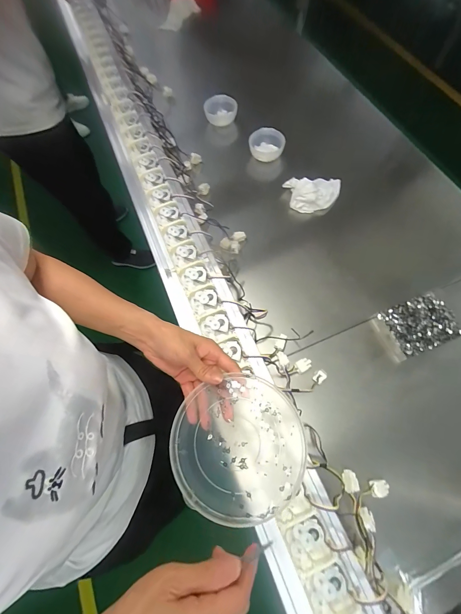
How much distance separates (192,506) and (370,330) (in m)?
0.475

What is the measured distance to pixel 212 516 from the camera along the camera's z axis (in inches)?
12.46

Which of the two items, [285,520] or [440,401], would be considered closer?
[285,520]

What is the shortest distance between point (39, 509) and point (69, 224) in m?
1.448

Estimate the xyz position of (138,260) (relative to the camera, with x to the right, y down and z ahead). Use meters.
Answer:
(-0.481, -0.242, 1.469)

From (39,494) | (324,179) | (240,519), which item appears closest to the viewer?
(39,494)

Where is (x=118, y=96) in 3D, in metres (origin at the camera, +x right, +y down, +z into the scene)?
(-0.279, -0.526, 0.704)

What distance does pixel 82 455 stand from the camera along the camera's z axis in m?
0.231

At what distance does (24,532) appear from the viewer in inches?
7.42

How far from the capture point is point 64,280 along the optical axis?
387mm

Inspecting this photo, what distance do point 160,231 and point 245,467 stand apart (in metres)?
0.418

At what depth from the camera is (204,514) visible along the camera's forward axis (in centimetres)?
31.6

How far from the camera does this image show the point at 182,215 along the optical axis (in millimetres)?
541

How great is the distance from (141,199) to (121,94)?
0.336m

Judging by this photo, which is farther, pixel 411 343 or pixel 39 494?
pixel 411 343

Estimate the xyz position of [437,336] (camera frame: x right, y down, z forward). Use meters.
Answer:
(0.423, 0.061, 0.578)

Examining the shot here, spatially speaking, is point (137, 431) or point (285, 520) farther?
point (137, 431)

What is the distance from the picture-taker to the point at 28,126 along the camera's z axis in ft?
2.735

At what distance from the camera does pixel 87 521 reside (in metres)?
0.318

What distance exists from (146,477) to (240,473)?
0.191 metres

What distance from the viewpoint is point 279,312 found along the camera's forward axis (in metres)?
0.709

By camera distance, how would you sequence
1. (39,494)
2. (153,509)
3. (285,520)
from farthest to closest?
(153,509) > (285,520) > (39,494)

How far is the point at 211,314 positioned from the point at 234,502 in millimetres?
259
